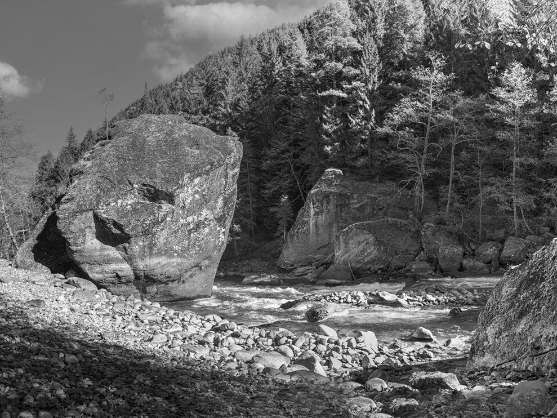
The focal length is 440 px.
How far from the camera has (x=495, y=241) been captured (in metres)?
22.4

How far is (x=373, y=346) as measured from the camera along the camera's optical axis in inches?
328

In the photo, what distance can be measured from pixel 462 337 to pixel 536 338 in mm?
4581

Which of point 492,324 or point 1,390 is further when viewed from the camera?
point 492,324

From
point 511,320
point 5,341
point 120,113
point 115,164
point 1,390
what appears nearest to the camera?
point 1,390

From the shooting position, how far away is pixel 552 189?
21788mm

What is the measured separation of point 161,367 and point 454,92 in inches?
974

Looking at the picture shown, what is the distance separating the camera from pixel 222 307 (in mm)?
13430

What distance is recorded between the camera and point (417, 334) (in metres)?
9.28

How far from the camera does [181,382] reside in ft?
15.6

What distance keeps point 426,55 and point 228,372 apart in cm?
2773

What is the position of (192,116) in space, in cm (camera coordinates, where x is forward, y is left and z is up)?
(4061, 789, 855)

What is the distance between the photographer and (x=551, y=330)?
16.0 feet

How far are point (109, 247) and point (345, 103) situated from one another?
22.6 metres

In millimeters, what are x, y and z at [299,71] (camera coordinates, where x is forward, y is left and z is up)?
(35378, -1688, 11122)

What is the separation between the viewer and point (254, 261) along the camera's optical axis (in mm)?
32452

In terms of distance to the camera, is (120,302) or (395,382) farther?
(120,302)

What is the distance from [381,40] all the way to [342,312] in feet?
79.9

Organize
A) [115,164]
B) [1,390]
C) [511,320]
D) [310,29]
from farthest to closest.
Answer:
[310,29] → [115,164] → [511,320] → [1,390]

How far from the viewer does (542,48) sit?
14.1 ft

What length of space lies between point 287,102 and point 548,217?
899 inches

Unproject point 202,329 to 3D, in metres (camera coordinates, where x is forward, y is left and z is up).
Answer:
(8.78, 1.52, -2.40)

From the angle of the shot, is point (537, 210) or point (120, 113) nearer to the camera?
point (537, 210)
